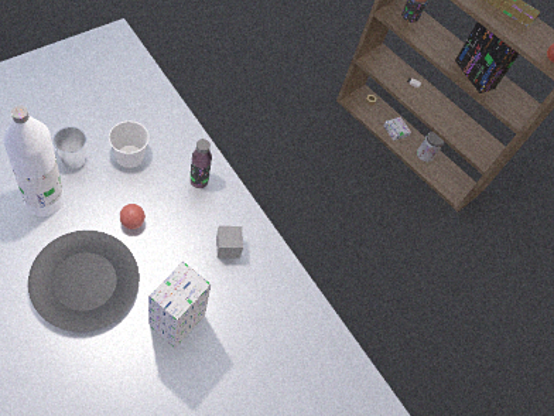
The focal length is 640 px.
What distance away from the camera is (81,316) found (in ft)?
4.13

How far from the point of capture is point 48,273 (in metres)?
1.29

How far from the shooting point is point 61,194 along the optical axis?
4.444ft

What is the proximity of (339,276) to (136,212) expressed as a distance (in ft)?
3.65

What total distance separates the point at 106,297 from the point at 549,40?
1.51 m

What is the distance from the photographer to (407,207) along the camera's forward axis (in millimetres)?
2498

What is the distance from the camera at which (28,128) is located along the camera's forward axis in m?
1.14

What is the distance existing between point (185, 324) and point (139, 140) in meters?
0.48

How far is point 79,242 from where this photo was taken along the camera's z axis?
52.54 inches

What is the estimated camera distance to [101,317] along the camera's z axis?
126.1cm

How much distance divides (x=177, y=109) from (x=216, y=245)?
1.279 feet

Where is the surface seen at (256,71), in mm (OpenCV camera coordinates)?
(-89, -583, 2722)

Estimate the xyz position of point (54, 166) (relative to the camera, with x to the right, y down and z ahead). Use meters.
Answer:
(-0.451, -0.084, 1.257)

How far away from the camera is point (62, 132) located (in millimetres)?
1396

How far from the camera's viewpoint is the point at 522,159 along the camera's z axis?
271.3cm

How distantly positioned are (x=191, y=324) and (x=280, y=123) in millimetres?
1473

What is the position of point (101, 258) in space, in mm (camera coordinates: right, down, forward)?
(-375, 107, 1333)
